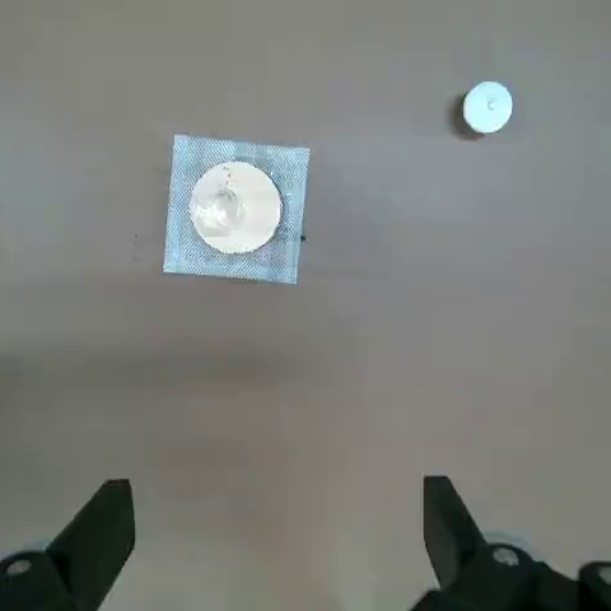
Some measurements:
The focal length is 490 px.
The white cap at (488, 105) width? Answer in centimeters. Tell me briefly.
Answer:
5.0 centimeters or so.
Give the depth of the white cap at (488, 105) relative to the camera. Answer in centimeters. Tell me briefly.
Answer:
Looks like 51.9 centimeters.
